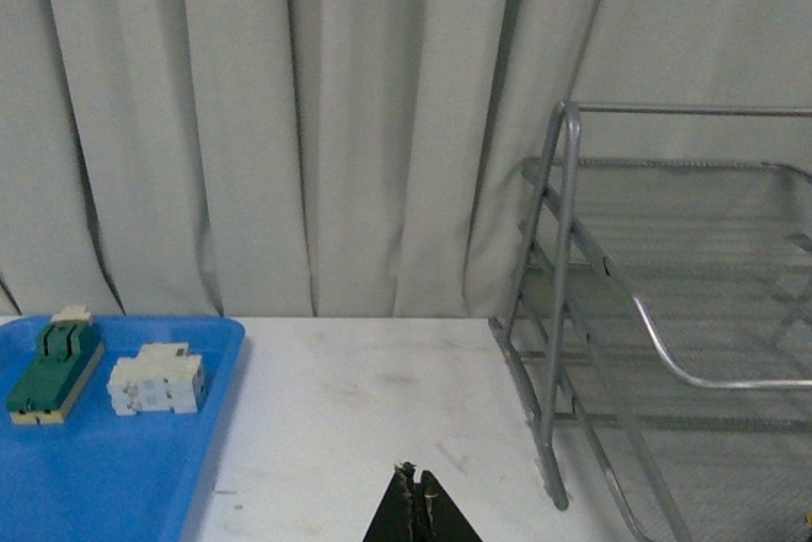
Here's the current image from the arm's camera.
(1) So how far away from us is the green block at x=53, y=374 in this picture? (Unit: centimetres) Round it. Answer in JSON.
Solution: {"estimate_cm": 54}
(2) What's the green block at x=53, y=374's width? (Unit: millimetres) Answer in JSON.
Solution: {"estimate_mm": 55}
